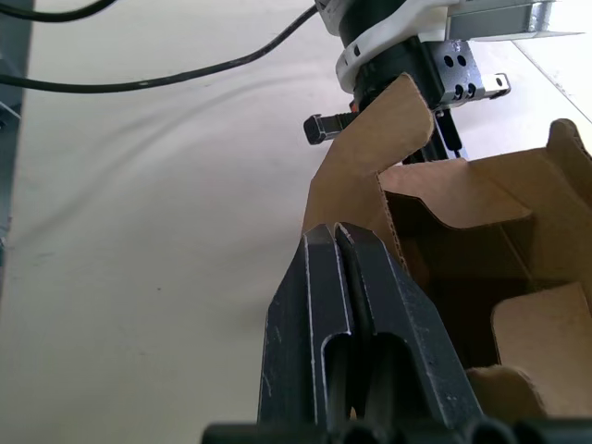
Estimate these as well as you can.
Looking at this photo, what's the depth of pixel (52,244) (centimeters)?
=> Approximately 17.2 centimeters.
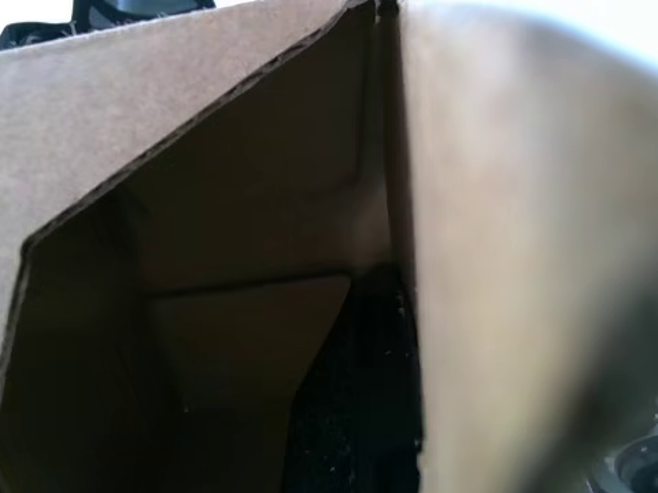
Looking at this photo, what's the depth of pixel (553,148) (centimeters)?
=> Approximately 11.1 centimeters.
